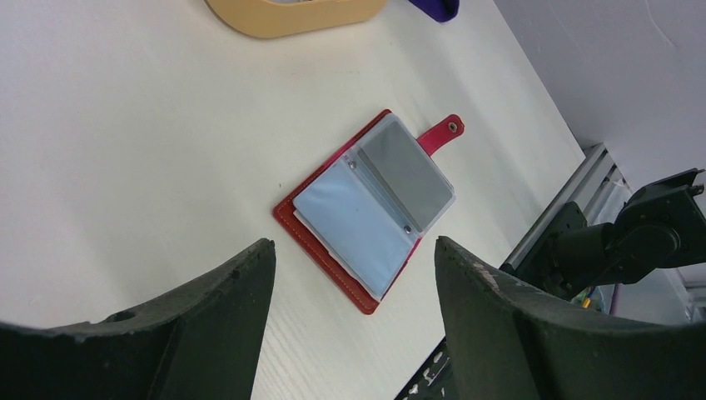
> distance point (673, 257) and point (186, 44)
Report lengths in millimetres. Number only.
423
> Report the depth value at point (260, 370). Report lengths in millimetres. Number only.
212
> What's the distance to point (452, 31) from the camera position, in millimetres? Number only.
449
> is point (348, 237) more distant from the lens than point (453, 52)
no
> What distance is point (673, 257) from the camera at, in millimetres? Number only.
303
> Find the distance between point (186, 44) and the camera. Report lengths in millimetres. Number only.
251
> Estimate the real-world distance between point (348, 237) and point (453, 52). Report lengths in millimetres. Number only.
297
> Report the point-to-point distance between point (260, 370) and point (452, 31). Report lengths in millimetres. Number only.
431
